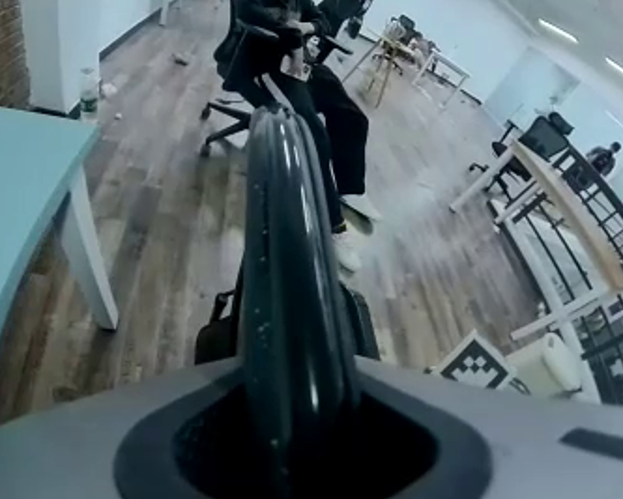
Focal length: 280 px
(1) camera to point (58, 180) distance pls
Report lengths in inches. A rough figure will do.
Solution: 11 inches, roughly.
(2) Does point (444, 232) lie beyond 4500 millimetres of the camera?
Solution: No
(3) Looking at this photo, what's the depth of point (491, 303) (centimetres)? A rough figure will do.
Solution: 184 centimetres, roughly.
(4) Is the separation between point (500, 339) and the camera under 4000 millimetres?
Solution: Yes
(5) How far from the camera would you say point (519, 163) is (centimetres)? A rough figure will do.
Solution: I'd estimate 284 centimetres.
